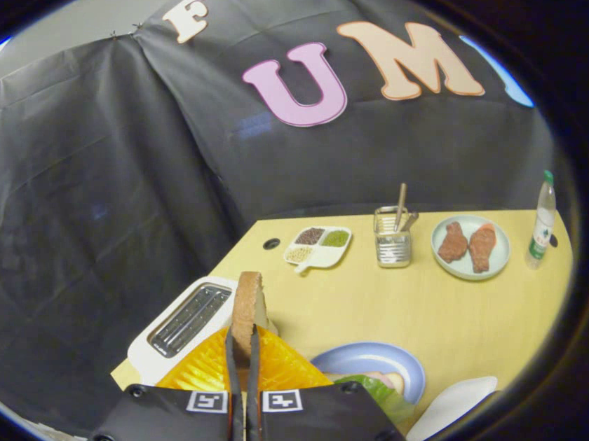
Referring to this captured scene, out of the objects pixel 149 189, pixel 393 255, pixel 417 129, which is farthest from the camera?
pixel 149 189

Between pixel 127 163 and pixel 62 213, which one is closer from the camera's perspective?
pixel 62 213

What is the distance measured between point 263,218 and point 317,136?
443 millimetres

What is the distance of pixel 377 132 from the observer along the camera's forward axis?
0.59 metres

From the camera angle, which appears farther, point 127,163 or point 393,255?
point 127,163

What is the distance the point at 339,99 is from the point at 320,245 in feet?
1.57

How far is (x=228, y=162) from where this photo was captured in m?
0.84

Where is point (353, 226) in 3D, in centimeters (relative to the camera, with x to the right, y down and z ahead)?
(16.7, 1.6, 63.0)

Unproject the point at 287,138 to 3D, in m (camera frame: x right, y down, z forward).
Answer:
(-0.011, -0.306, 0.712)

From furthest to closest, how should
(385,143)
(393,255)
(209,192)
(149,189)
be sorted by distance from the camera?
(209,192)
(149,189)
(385,143)
(393,255)

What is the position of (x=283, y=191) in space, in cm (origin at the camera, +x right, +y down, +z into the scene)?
(-3.7, -12.2, 83.6)

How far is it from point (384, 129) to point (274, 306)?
1.989 ft

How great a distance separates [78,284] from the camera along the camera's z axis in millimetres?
465

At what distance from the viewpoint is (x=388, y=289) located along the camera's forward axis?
41.1 cm

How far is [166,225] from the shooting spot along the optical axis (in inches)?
29.03

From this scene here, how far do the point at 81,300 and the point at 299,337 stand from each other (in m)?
0.71

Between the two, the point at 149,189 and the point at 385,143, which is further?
the point at 149,189

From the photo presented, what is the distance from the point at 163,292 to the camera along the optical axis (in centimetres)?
71.0

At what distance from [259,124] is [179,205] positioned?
1.484 ft

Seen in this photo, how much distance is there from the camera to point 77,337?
0.41 metres

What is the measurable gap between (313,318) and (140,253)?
0.63 metres

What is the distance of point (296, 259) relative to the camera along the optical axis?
0.57 m

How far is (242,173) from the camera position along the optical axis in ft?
2.78
